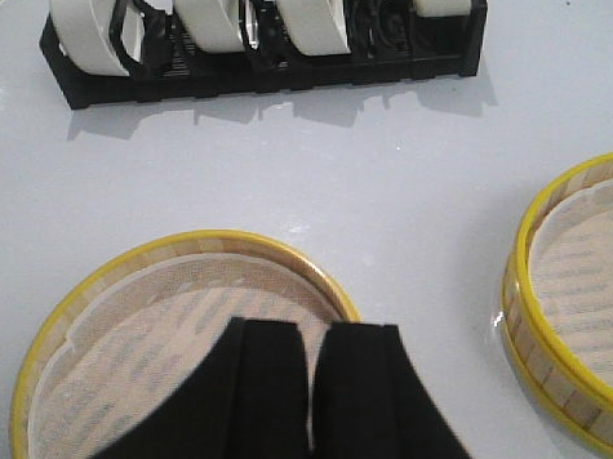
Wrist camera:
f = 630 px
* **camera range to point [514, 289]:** 419 mm
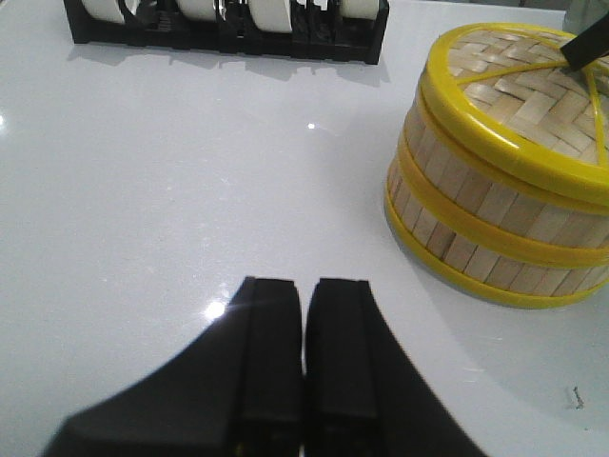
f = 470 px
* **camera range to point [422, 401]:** 73 mm
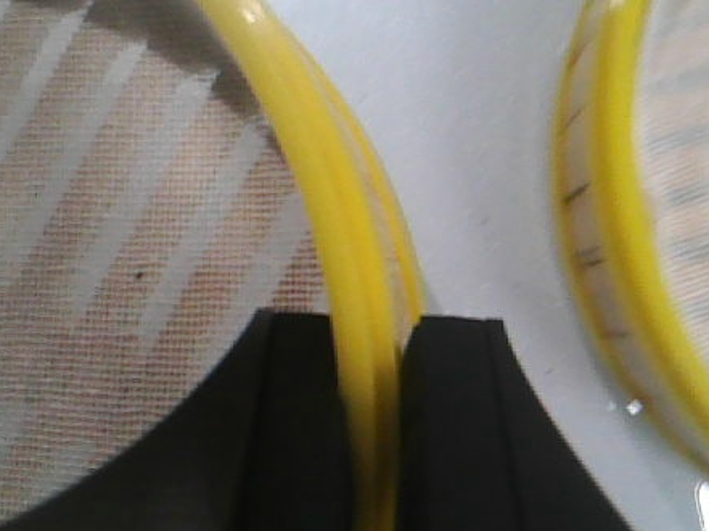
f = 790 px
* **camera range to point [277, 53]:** 108 mm
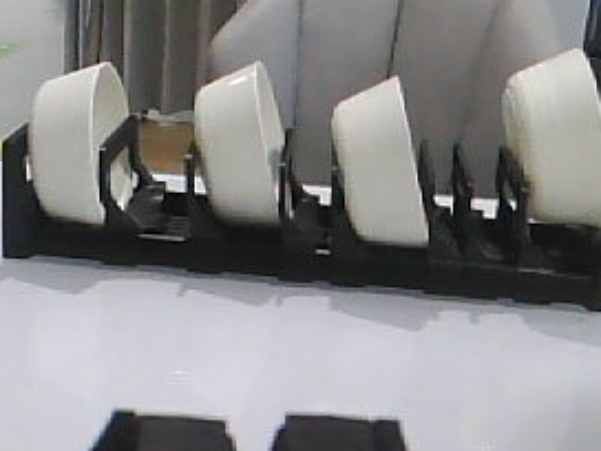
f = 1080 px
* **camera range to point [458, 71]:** 1520 mm
